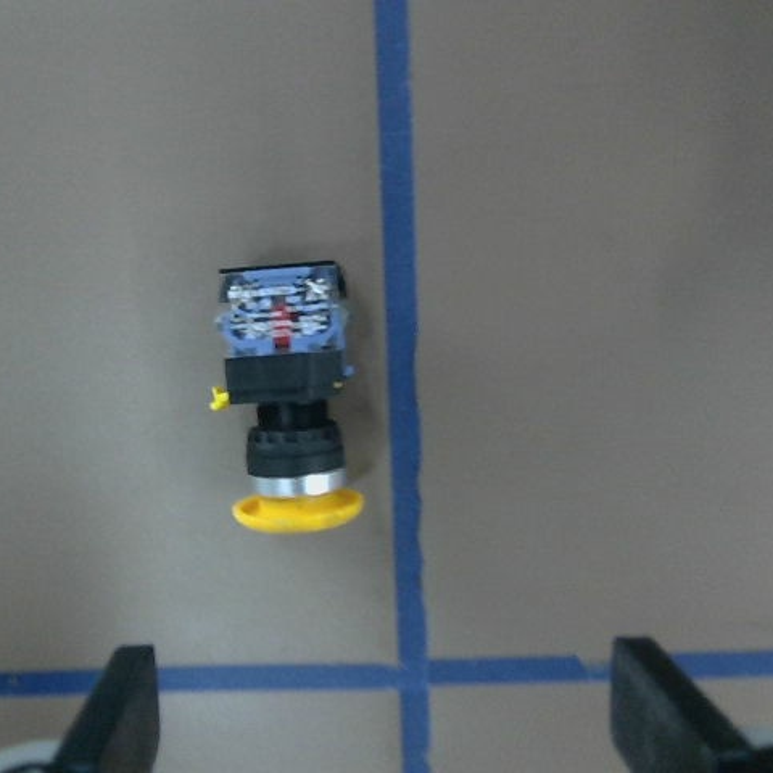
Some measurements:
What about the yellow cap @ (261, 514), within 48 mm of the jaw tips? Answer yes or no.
No

